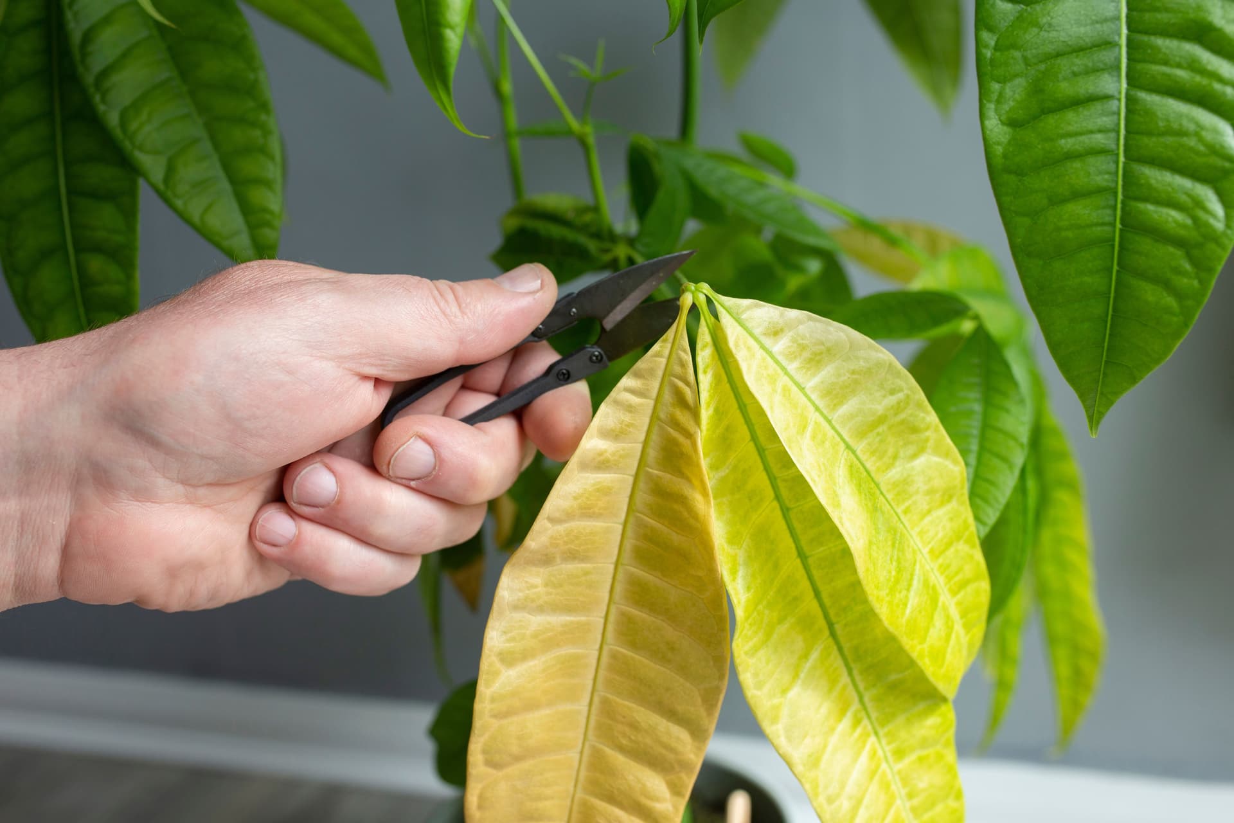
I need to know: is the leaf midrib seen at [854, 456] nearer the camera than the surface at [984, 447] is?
yep

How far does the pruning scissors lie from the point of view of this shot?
33.9 cm

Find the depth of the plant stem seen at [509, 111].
42.2 cm

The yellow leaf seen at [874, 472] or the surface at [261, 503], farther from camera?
the surface at [261, 503]

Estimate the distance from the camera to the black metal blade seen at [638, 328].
33.0 cm

